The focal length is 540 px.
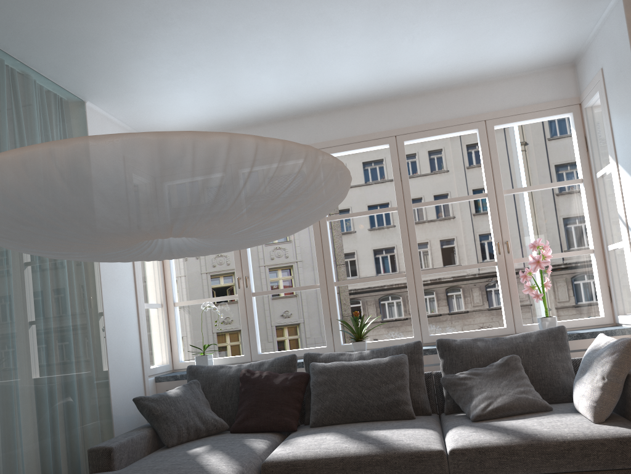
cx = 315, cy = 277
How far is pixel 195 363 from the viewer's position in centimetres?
427

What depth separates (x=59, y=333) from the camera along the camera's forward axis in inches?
126

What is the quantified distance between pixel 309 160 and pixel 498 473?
1827 millimetres

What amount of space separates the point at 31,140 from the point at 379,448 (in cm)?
262

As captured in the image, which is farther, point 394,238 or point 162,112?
point 394,238

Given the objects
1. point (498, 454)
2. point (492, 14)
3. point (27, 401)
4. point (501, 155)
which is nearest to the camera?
point (498, 454)

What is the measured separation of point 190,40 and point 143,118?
1.20 m

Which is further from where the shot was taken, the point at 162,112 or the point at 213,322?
the point at 213,322

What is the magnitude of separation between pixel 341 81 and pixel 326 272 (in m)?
1.44

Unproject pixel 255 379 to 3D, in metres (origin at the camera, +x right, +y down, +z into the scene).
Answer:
(-0.40, 0.68, 3.65)

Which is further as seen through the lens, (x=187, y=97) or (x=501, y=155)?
(x=501, y=155)

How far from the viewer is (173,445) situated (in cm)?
332

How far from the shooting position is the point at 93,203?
1548mm

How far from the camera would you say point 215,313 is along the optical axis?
2521 inches

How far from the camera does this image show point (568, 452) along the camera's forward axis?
255 cm

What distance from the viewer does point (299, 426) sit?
367 centimetres

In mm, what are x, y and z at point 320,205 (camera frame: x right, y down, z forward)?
(17, -265, 1988)

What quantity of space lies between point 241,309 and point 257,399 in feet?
3.59

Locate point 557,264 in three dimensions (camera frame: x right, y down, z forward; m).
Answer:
(22.23, -1.24, 49.95)

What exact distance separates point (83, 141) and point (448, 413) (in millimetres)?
2751

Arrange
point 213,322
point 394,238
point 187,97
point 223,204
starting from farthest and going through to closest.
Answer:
point 213,322, point 394,238, point 187,97, point 223,204

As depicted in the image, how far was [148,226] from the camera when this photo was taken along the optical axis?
5.64 ft

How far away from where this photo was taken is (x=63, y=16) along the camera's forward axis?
2786mm
